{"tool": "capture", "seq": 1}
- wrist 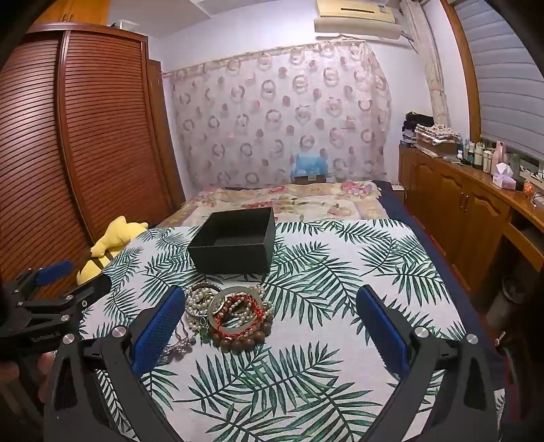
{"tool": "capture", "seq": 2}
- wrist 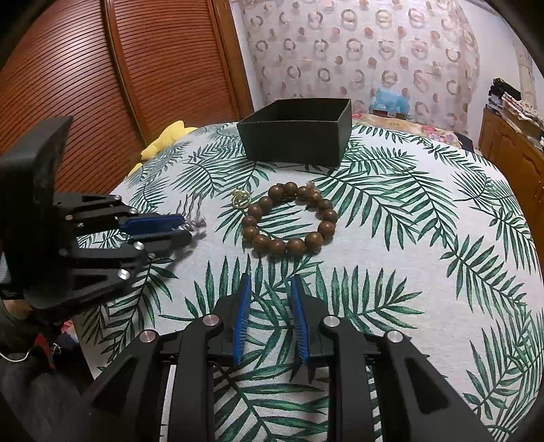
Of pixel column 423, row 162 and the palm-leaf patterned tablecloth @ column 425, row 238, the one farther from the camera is pixel column 423, row 162.
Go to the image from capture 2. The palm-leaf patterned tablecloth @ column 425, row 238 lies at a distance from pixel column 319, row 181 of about 0.12 metres.
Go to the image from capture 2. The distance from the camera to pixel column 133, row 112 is 0.71 metres.
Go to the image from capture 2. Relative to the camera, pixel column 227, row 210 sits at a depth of 0.21 metres.
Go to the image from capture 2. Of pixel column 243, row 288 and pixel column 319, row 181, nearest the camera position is pixel column 243, row 288.
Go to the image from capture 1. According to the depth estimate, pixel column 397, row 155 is 1.85 metres from the camera.
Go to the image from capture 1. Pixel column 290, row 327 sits 0.23 metres from the camera.
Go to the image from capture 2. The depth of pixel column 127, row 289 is 0.11 metres.
